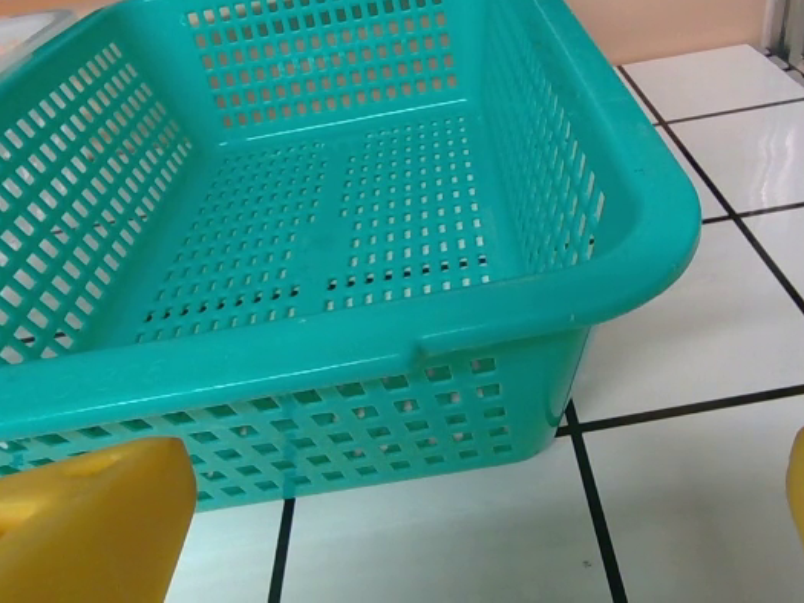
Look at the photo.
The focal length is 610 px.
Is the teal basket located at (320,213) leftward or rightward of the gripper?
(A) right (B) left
B
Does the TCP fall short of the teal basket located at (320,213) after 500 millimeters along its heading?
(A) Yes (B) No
B
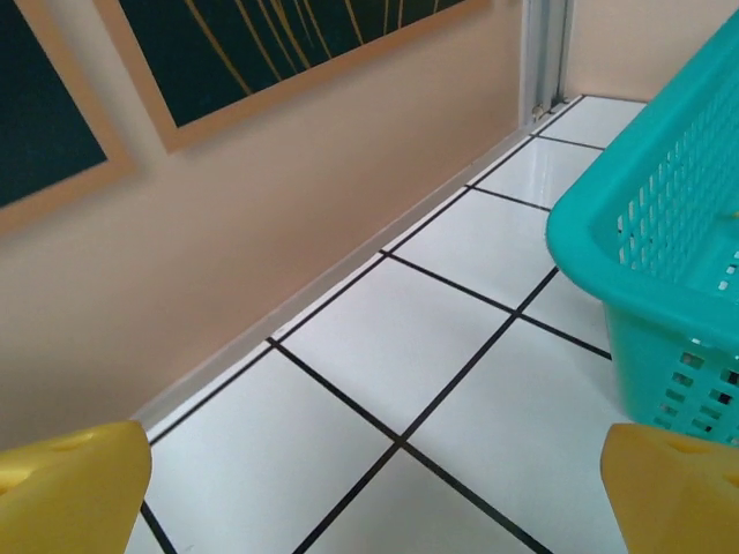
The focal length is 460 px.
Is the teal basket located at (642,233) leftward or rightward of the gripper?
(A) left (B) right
B
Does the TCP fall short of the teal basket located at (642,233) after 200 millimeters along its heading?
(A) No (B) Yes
A
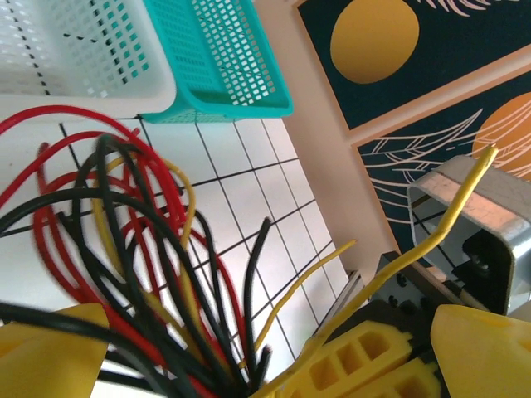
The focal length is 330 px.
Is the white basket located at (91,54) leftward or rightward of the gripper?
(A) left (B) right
A
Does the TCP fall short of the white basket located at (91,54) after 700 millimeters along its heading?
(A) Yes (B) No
B
